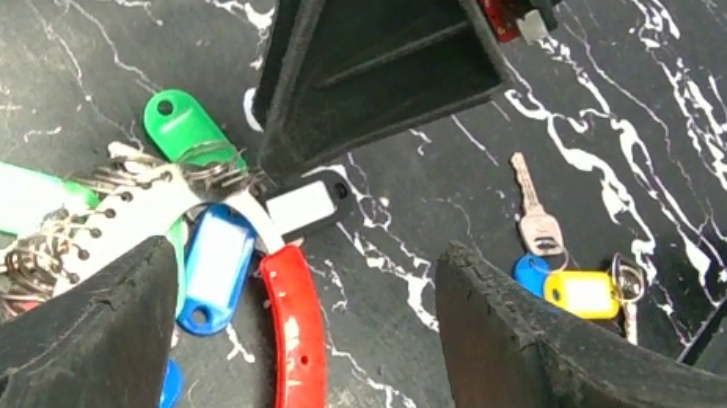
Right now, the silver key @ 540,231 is 0.204 m from the gripper tips.
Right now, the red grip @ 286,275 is 0.097 m from the gripper tips.
